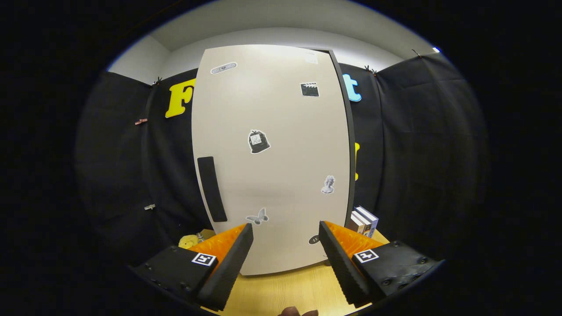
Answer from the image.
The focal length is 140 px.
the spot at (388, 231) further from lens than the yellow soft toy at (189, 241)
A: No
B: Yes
B: Yes
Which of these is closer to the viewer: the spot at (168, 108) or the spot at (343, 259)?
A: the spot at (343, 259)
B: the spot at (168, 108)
A: the spot at (343, 259)
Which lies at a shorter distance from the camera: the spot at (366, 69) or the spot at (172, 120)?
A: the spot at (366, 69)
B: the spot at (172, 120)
B: the spot at (172, 120)
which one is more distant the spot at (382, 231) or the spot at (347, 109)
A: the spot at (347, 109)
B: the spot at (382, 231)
B: the spot at (382, 231)
